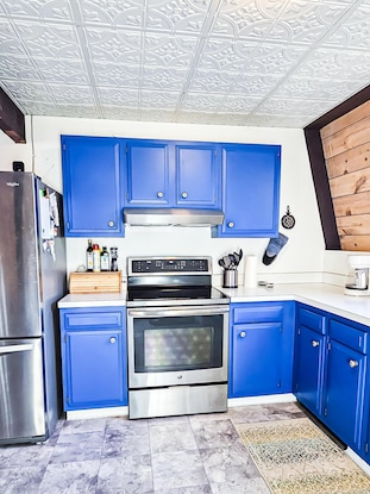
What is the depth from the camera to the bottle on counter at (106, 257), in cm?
288.3
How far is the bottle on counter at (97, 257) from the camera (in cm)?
286.3
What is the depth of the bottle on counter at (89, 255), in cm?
286.7
